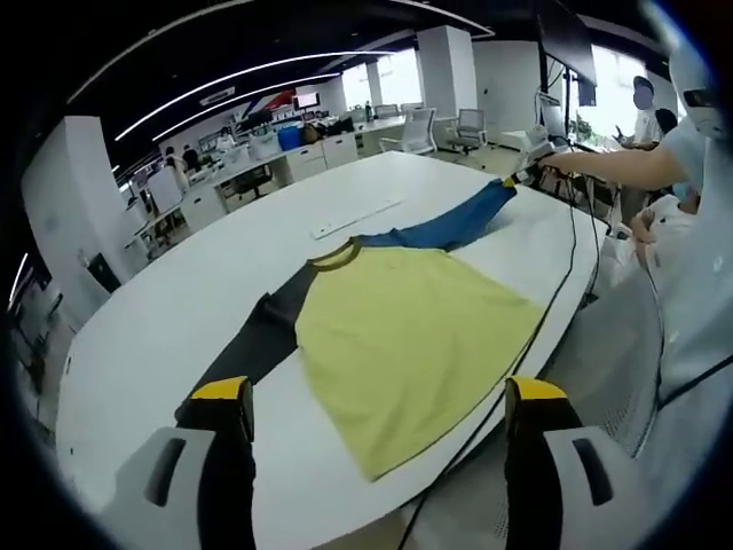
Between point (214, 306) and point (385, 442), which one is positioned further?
point (214, 306)

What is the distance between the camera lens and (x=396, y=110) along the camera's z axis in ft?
12.401

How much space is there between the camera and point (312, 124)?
85.43 inches

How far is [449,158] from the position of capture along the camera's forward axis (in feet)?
11.111

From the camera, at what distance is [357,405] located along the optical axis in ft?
0.941

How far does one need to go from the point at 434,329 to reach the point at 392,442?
0.183 m

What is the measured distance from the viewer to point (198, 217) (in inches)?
71.45

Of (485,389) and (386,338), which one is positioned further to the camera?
(386,338)

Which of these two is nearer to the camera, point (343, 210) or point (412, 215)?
point (412, 215)

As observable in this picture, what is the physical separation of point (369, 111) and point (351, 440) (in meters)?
3.993

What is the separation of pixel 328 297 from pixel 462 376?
10.84 inches

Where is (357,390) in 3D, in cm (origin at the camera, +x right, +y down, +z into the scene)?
(-2.6, 15.3, 30.3)

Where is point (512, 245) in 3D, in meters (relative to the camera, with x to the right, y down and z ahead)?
(0.312, -0.073, 0.493)

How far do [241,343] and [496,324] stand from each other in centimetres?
44.7

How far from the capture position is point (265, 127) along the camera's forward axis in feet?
15.152

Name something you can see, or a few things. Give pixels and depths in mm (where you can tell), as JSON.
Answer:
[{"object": "black cable", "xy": [538, 328]}, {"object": "white table", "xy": [149, 332]}, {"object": "thin white strip", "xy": [356, 217], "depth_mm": 684}]

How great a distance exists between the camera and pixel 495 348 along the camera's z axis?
0.318 metres

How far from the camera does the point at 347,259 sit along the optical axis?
0.527 metres
